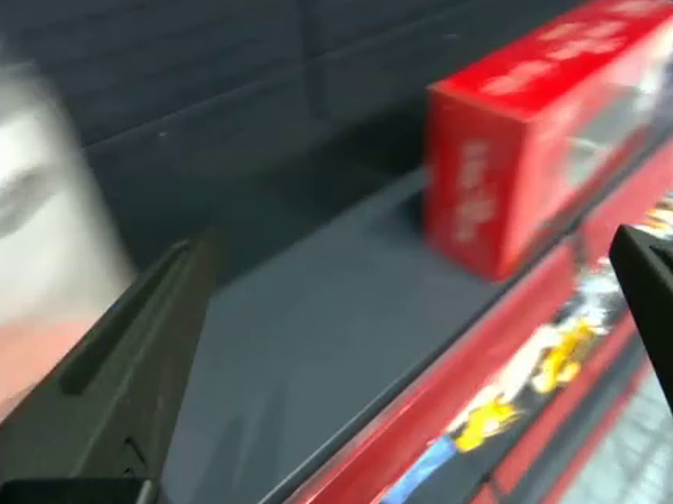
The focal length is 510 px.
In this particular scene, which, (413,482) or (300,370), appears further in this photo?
(413,482)

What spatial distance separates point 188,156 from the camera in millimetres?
509

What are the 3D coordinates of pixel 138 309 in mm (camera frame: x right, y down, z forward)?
(-37, 11, 100)

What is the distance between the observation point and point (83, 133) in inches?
17.51

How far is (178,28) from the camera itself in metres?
0.46

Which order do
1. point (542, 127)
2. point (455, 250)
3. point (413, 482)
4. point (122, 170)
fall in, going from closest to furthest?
point (542, 127), point (455, 250), point (122, 170), point (413, 482)

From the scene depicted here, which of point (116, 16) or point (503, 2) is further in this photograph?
point (503, 2)

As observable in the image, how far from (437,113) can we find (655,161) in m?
0.26

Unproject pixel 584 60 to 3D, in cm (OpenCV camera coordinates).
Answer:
(14.9, -11.5, 30.2)

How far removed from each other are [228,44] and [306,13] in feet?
0.31

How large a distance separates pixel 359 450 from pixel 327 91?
0.42 m

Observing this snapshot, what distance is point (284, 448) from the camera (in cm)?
28.0

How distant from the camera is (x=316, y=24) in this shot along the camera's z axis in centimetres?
54.5

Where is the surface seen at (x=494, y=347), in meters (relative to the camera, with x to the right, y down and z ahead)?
(0.101, 0.061, 0.326)

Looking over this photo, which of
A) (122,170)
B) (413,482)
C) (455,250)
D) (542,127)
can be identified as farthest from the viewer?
(413,482)

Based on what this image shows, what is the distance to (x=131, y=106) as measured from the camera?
0.46m

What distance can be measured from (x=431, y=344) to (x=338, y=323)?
0.204 ft

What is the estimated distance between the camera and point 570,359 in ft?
2.46

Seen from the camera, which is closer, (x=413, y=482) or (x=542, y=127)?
(x=542, y=127)

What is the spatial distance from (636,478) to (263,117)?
1176mm

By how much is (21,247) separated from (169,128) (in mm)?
255

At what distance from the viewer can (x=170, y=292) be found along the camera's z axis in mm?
104

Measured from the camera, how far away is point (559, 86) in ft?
0.91
